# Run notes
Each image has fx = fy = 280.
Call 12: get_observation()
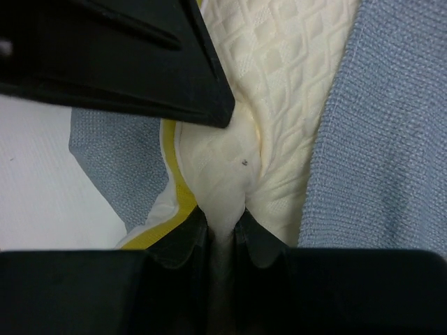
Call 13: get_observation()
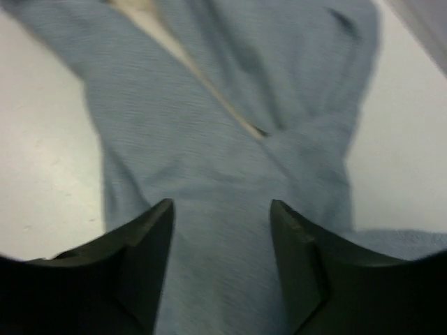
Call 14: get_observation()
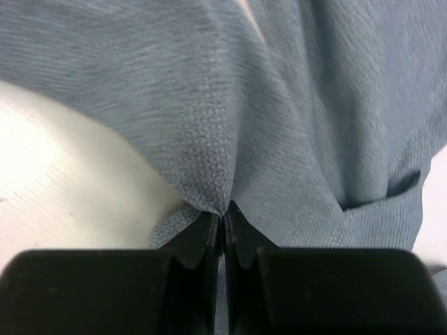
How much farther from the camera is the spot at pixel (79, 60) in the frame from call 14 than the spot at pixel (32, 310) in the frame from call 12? 9.6 centimeters
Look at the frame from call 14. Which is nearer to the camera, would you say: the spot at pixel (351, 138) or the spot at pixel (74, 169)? the spot at pixel (74, 169)
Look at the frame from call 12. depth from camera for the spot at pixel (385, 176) about 17.3 centimeters
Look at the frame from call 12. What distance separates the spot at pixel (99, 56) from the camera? about 7.2 centimeters
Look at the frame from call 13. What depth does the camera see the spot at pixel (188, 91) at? about 29.1 centimeters
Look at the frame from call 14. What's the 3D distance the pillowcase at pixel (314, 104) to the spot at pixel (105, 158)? about 12.9 centimeters
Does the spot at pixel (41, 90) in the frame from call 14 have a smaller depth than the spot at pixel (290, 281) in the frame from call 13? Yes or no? no
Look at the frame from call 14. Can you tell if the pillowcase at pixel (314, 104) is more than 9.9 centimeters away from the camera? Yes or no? yes
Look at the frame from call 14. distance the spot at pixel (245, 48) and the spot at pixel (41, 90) about 9.9 centimeters
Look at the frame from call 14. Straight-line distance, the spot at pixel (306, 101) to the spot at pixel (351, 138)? about 4.3 centimeters
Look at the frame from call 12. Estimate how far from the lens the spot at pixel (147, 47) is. about 8.0 centimeters
